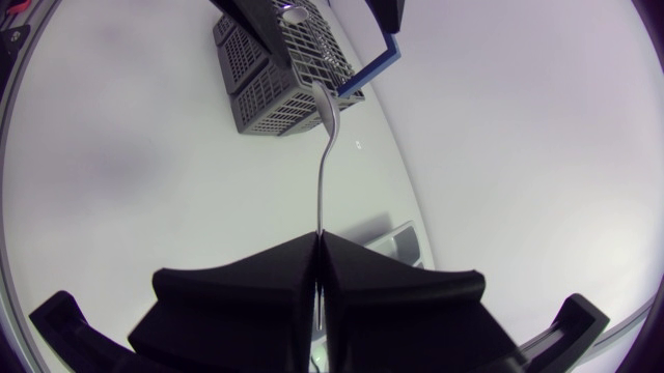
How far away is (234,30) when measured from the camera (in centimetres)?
26.9

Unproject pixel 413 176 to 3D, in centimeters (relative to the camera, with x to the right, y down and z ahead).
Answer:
(29.4, 0.6, 72.6)

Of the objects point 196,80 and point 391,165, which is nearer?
point 196,80

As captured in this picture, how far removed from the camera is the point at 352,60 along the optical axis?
0.72 m

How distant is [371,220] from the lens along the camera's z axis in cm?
46.4

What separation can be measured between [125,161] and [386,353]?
0.25m

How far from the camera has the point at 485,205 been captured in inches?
23.08

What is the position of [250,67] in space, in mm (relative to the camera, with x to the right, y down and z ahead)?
(-88, -131, 258)

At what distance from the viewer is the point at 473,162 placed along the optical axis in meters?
0.60

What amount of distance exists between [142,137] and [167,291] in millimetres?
228

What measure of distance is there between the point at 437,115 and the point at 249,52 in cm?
60.1

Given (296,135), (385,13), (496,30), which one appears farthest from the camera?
(496,30)

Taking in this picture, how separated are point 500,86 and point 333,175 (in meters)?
0.58

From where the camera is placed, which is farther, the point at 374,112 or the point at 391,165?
the point at 374,112

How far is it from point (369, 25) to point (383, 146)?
496 mm

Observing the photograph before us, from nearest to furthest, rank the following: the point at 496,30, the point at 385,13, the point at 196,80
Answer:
the point at 385,13 → the point at 196,80 → the point at 496,30

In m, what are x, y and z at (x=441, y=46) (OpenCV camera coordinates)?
(0.382, -0.414, 0.607)

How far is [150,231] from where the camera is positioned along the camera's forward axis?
17.2 centimetres

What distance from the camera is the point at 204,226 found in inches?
8.59

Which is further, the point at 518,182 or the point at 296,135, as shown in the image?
the point at 518,182

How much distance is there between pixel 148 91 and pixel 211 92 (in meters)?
0.09

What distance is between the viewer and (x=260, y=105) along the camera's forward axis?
25.8cm

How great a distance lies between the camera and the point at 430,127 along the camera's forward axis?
26.57 inches
